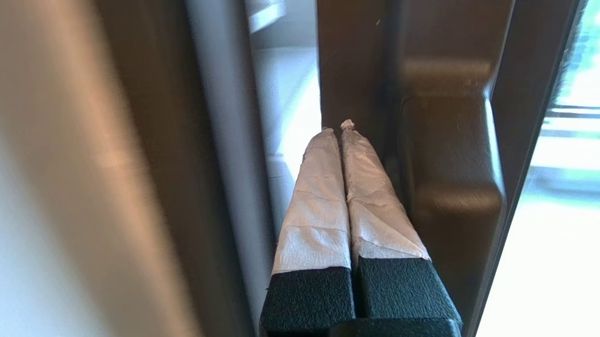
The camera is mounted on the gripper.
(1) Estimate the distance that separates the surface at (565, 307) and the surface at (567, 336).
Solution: approx 12.8 centimetres
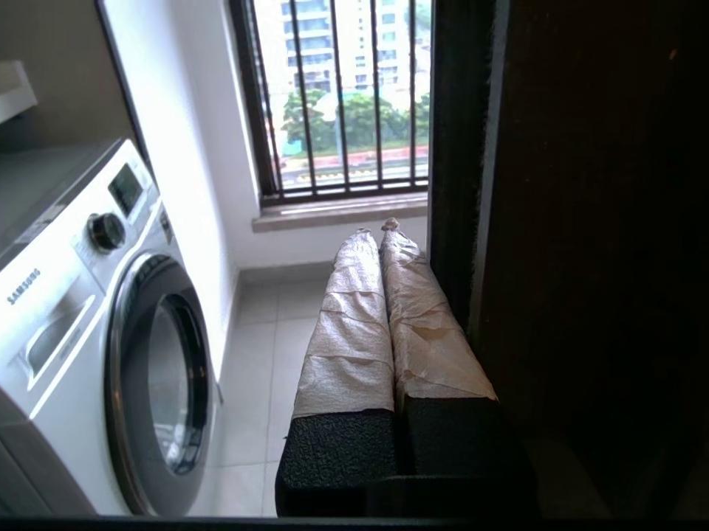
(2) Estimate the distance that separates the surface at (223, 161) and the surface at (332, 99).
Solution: approx 47.9 centimetres
